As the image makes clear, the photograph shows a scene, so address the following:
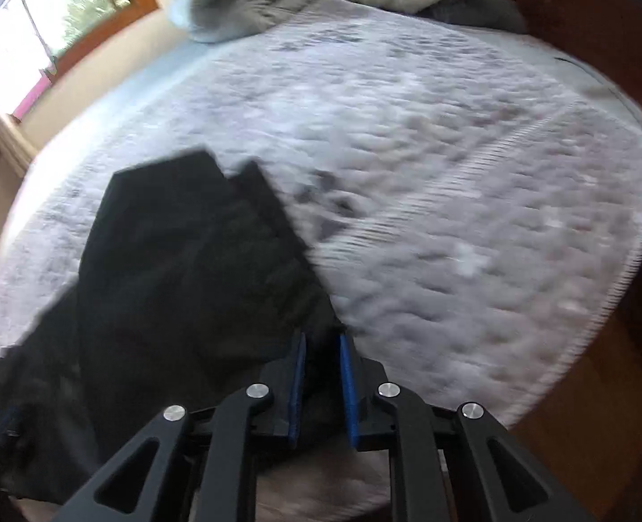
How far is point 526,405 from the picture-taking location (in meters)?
0.104

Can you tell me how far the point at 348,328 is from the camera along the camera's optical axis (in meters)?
0.146

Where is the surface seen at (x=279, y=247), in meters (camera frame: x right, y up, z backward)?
(-0.027, 0.009, -0.178)

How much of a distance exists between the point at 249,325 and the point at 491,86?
351 millimetres

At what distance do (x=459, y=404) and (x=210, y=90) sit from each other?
20.08 inches

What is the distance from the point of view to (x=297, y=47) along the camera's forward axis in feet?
1.278

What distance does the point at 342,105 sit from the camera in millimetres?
236

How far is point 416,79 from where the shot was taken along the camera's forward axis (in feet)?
0.811

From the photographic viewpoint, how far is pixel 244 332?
0.144 metres

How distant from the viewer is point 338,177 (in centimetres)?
19.3

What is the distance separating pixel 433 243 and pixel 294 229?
9.0 cm

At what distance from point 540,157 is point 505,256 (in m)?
0.123

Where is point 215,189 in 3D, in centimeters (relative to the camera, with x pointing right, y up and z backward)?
(-8.3, 5.7, -20.1)

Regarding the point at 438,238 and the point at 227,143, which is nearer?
the point at 438,238

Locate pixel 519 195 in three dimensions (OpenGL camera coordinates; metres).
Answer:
(0.147, 0.049, -0.161)

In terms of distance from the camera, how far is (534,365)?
0.112 metres

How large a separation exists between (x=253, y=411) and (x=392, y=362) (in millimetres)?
87

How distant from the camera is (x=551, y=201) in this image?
0.151 m

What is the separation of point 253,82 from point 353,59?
5.76 inches

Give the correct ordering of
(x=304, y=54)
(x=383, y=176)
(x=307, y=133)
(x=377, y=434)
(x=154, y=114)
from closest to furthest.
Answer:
(x=377, y=434) < (x=383, y=176) < (x=307, y=133) < (x=304, y=54) < (x=154, y=114)

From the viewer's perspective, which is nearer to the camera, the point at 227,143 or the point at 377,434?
the point at 377,434

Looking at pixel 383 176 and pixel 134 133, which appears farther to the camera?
pixel 134 133

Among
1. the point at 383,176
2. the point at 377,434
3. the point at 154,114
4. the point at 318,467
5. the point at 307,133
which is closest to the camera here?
the point at 377,434
